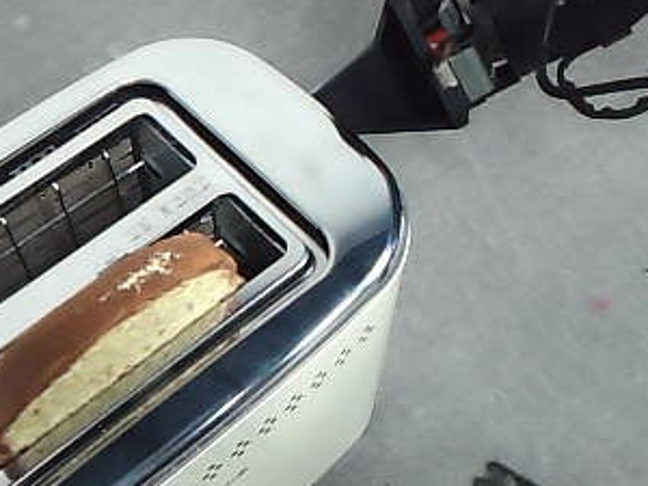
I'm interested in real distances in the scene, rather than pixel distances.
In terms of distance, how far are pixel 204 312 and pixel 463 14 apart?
0.18 meters

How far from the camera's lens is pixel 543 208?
59.4cm

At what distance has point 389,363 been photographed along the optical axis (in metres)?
0.54

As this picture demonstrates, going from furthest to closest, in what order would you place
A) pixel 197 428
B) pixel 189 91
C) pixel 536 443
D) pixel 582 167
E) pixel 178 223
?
pixel 582 167 > pixel 536 443 > pixel 189 91 > pixel 178 223 > pixel 197 428

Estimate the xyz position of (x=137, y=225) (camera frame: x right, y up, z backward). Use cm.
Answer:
(-7.0, 0.7, -36.4)

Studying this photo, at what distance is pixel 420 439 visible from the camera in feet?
1.68

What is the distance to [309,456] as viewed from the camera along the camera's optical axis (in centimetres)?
43.3

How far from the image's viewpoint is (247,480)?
0.38 m

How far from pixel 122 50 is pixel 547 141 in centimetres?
27.8

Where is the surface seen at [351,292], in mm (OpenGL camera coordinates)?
(10, -18, -352)

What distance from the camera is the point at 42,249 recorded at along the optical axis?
1.309ft

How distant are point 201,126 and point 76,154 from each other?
0.05 m

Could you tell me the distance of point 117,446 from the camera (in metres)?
0.31

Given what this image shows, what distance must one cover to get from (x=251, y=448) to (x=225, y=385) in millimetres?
44

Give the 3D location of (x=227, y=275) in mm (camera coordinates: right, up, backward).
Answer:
(-32, -11, -323)

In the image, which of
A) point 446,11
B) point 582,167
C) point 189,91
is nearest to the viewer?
point 189,91

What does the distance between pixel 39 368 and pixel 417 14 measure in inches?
9.25

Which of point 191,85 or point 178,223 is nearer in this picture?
point 178,223

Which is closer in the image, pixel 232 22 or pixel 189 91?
pixel 189 91

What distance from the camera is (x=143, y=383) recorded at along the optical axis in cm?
32.5

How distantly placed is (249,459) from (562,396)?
0.727 ft

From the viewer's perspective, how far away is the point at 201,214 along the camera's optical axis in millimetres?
373

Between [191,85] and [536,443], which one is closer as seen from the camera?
[191,85]
